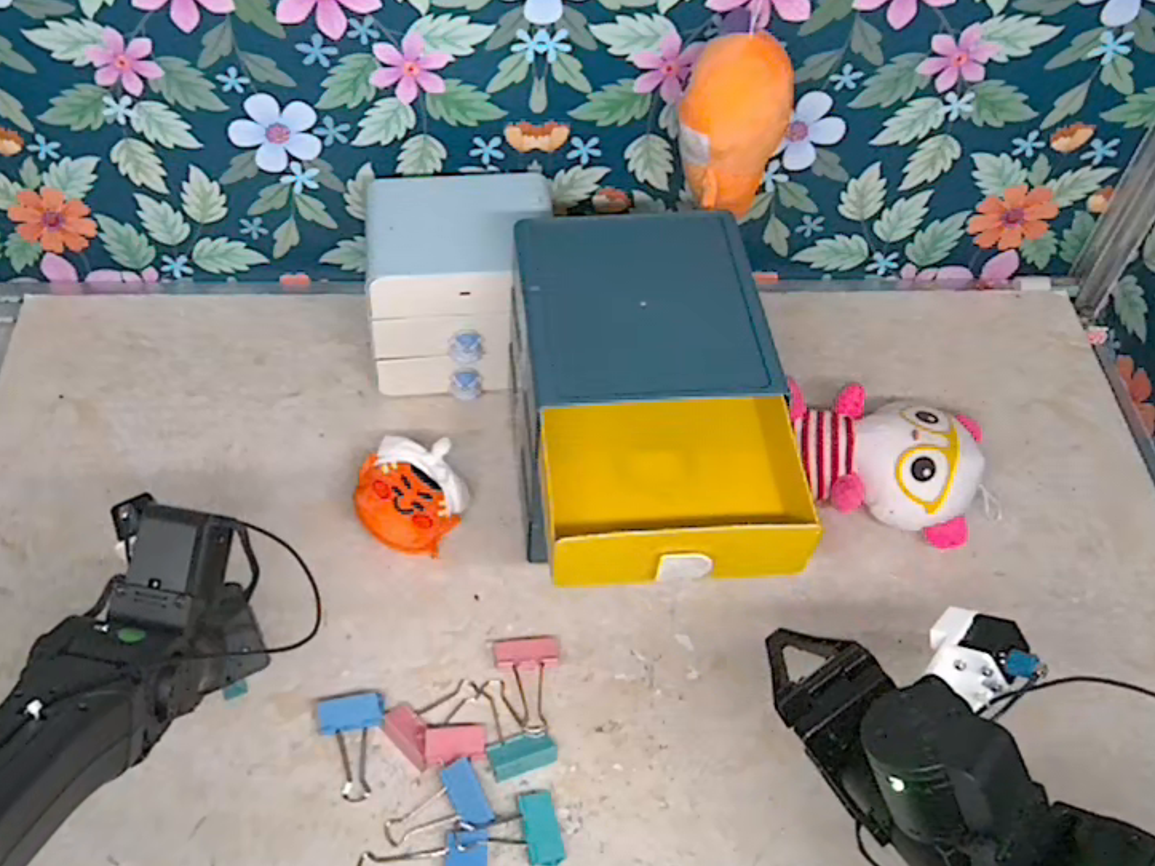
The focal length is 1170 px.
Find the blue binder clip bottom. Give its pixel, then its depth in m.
(467, 855), 0.845 m
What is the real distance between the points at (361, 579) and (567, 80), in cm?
49.3
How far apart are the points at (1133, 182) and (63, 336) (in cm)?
107.9
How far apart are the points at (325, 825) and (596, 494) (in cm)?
32.3
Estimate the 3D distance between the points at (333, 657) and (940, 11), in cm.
76.9
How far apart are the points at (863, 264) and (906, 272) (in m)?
0.050
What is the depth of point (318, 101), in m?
1.094
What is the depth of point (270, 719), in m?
0.935
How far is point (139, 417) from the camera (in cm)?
112.8
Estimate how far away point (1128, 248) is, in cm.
119.5
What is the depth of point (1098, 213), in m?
1.196
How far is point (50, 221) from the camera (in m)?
1.209
